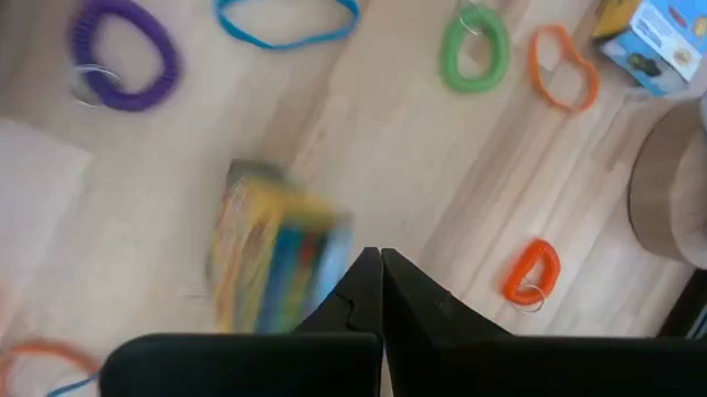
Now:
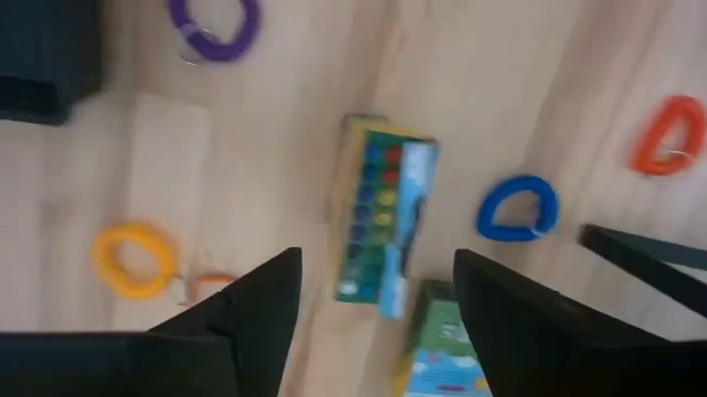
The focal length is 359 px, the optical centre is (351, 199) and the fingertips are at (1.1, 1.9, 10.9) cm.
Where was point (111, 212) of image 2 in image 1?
out of view
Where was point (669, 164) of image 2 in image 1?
[528, 297]
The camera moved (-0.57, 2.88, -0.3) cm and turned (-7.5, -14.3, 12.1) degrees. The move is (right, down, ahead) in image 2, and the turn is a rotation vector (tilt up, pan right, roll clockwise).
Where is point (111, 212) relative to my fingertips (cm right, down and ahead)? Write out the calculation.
In image 1: out of view, so can't triangulate
Estimated depth: about 22.6 cm
Right of the camera: about -15.3 cm
Down from the camera: about 0.8 cm
Offset = (right, down, depth) - fingertips = (-15.3, 0.8, 22.6) - (1.1, 1.9, 10.9) = (-16.4, -1.1, 11.7) cm
Is that point where the fingertips would close? no
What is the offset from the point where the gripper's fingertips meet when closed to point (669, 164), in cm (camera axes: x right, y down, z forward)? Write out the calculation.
In image 1: (528, 297)
Lens distortion: small
Corrected for the turn = (528, 297) rotated by (7.5, 14.3, -12.1) degrees = (667, 206)
Parallax in y = 206 - 164 = 42 px
Pixels from centre = 206 - 199 = 7 px
Depth = (focal length * move down - pixels from centre * move ahead) / parallax = (359 * 2.88 - 7 * (-0.3)) / 42 = (1033.92 - (-2.1)) / 42 = 1036.02 / 42 = 24.7 cm
Right of the camera: about 22.3 cm
Down from the camera: about -2.4 cm
Offset = (right, down, depth) - fingertips = (22.3, -2.4, 24.7) - (1.1, 1.9, 10.9) = (21.2, -4.3, 13.8) cm
Is that point where the fingertips would close? no
